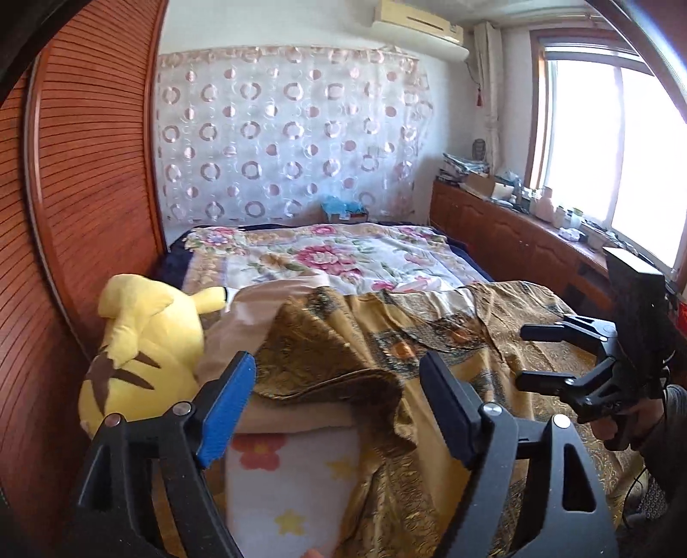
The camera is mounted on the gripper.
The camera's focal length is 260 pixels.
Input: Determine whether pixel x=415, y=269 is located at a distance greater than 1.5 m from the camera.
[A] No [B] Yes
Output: A
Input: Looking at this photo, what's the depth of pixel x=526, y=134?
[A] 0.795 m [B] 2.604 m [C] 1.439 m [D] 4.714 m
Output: C
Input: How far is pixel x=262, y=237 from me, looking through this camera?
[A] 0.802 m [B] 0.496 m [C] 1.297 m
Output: C
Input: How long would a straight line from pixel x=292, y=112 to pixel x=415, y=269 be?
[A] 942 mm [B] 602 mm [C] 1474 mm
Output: C
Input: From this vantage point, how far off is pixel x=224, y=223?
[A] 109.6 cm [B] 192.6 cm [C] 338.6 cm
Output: B
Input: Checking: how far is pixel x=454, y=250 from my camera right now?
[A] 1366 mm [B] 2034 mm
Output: A
